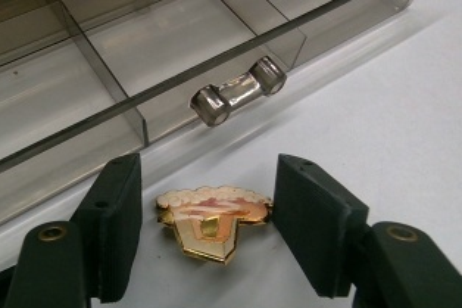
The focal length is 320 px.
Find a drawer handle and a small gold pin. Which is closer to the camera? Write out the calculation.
Drawer handle: at (239, 90), depth ≈ 11.3 cm
Small gold pin: at (212, 221), depth ≈ 9.1 cm
Depths: 9.1 < 11.3
Closer: small gold pin
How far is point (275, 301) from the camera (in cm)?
9.7
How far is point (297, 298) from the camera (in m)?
0.097
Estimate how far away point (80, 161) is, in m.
0.101
